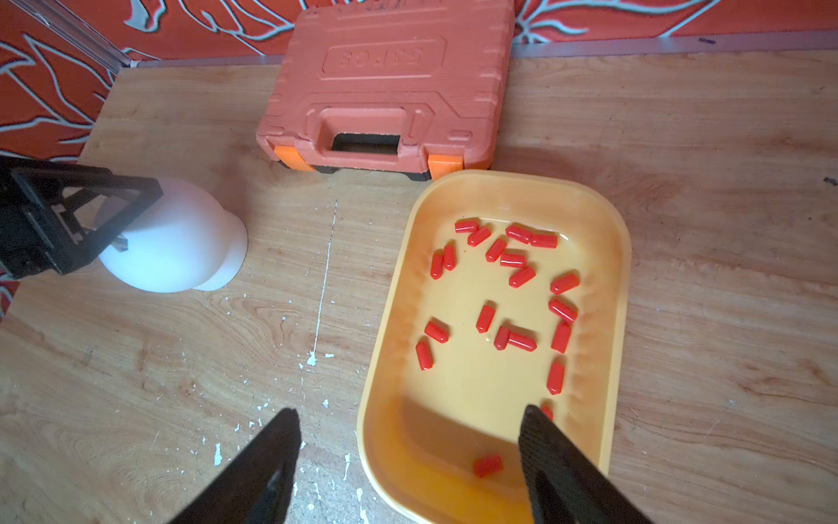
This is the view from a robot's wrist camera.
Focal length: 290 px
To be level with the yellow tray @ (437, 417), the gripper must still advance 0.12 m.
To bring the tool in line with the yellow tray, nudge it right.
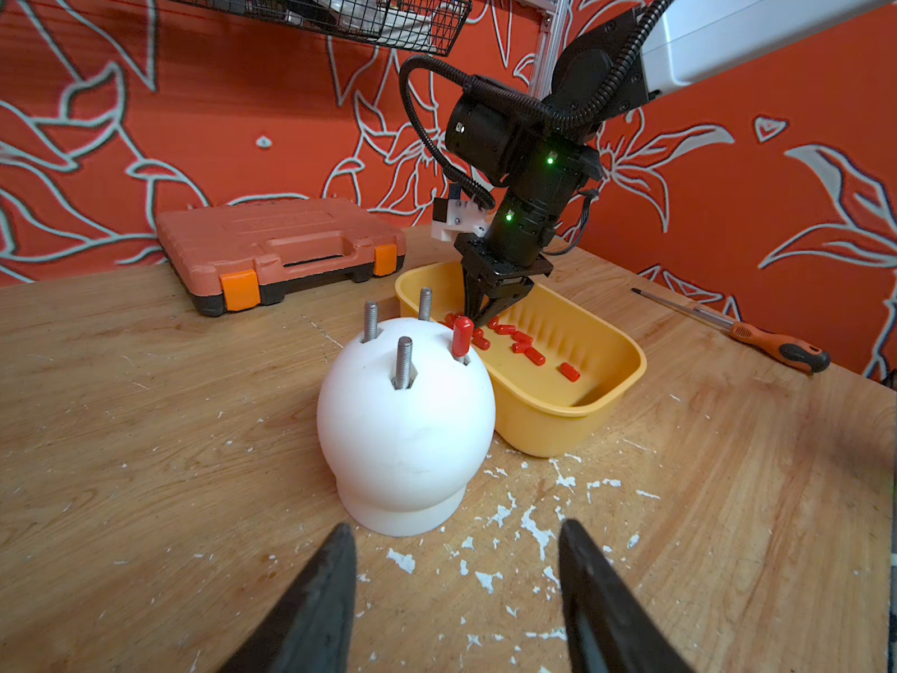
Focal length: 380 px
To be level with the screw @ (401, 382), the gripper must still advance 0.11 m.
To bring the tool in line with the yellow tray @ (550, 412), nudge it right.
